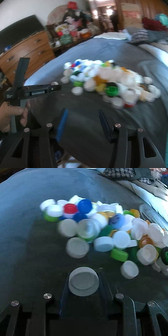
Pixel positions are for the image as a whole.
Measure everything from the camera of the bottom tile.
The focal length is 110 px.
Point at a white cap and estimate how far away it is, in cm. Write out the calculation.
Pixel: (84, 283)
Edge pixels: (83, 266), (83, 296)
Size in pixels = 296 - 266 = 30 px
True size: about 3.1 cm
Distance from the camera = focal length * true size / size in pixels = 110 * 3.1 / 30 = 11.4 cm
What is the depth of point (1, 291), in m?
0.10
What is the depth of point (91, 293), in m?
0.10
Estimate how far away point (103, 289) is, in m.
0.09
